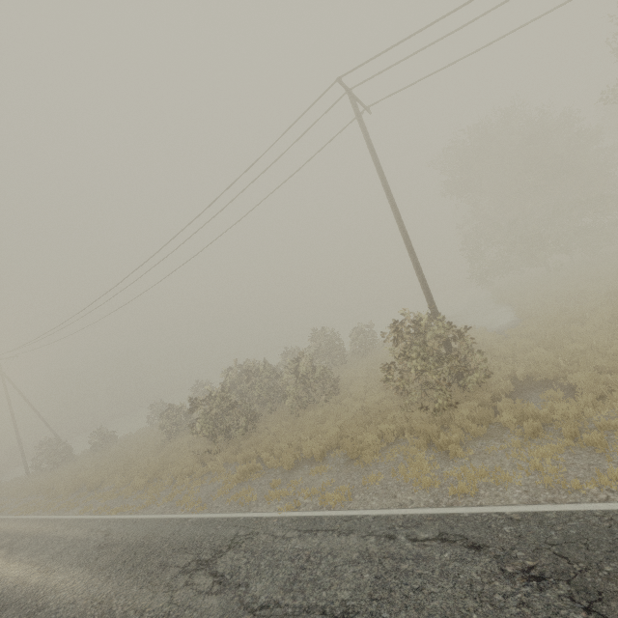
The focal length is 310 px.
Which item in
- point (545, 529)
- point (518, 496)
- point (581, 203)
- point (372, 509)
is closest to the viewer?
point (545, 529)

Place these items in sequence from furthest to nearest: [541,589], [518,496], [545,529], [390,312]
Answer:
1. [390,312]
2. [518,496]
3. [545,529]
4. [541,589]

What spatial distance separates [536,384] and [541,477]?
5332 mm

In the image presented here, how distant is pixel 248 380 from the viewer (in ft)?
59.5

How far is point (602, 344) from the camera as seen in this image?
35.3 feet

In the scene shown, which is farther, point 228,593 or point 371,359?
point 371,359

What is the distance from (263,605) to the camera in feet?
17.5

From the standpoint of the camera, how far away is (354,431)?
35.6 feet

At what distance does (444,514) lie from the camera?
19.5ft

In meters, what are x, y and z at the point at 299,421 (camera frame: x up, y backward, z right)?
(-5.21, -14.30, -0.42)

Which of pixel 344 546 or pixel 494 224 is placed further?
pixel 494 224

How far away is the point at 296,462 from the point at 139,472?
10248mm

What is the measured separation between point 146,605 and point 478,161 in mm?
34413

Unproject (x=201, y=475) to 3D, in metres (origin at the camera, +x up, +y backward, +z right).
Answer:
(-7.12, -13.20, -4.60)

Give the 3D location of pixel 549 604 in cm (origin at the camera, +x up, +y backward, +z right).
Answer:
(-365, -381, 297)

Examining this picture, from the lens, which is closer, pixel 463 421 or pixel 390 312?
pixel 463 421

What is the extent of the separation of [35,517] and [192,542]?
14138mm

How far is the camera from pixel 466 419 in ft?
29.6

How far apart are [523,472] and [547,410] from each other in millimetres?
2205

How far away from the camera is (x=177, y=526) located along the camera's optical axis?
9.31 metres

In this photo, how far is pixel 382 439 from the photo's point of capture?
10406mm
